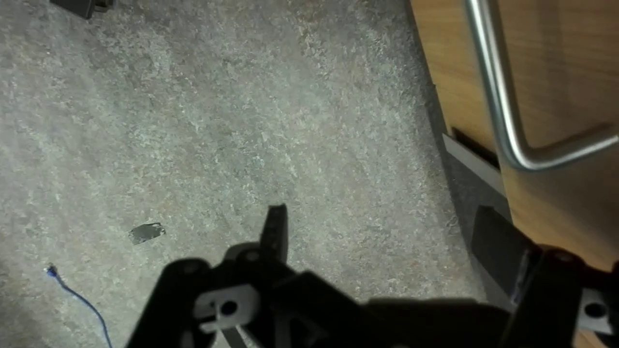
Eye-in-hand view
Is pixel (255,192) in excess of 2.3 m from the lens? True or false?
False
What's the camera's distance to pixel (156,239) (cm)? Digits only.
99.7
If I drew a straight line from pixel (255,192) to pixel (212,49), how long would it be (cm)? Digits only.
37.3
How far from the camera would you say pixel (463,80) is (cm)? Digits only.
60.6
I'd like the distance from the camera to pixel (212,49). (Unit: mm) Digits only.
806
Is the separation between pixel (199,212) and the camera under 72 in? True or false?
True
